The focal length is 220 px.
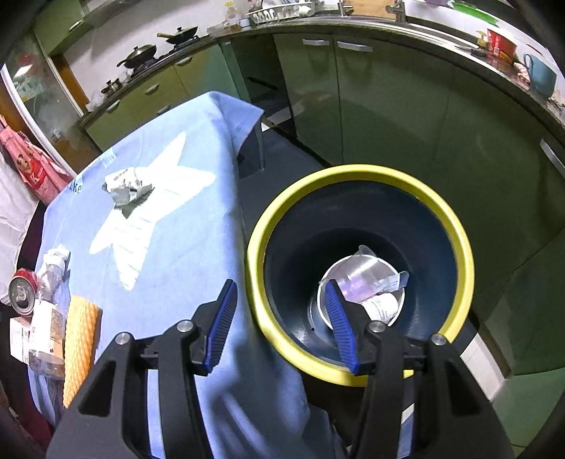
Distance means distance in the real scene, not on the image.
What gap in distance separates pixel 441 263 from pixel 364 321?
0.190 meters

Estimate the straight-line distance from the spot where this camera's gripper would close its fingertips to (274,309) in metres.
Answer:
0.077

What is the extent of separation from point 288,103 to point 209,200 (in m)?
1.075

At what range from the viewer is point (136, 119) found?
128.1cm

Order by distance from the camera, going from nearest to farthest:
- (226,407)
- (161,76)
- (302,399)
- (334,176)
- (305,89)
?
1. (226,407)
2. (302,399)
3. (334,176)
4. (305,89)
5. (161,76)

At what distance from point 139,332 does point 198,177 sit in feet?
0.559

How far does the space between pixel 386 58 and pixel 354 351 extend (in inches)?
25.24

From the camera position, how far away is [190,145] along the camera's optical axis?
0.264 m

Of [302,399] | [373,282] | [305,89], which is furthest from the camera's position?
[305,89]

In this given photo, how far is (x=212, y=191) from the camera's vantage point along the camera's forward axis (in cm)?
20.7

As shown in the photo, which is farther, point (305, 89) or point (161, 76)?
point (161, 76)

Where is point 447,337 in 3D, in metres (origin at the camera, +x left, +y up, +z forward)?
(-0.143, -0.090, 0.127)

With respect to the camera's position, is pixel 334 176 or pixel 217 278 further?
pixel 334 176

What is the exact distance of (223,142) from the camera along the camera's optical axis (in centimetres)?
25.7

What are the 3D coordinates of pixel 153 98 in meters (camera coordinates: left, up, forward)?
(0.985, 1.040, 1.246)

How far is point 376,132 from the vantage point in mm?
633

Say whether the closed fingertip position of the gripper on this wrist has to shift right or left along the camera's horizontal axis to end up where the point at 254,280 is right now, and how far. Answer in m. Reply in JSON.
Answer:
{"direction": "left", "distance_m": 0.025}

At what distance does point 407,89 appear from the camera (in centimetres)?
40.3

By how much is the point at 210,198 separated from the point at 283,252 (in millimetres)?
105

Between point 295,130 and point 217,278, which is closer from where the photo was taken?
point 217,278

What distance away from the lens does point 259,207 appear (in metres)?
1.131

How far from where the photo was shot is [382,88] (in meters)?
0.475

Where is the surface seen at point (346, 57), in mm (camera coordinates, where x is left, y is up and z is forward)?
(-207, 547, 493)

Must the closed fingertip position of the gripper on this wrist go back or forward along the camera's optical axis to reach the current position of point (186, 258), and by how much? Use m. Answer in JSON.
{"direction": "forward", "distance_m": 0.044}

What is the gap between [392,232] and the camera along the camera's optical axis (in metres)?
0.270

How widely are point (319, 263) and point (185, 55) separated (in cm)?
178.0

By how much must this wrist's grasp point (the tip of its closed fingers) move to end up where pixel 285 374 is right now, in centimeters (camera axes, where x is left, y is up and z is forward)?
(-0.4, -8.5, 2.8)
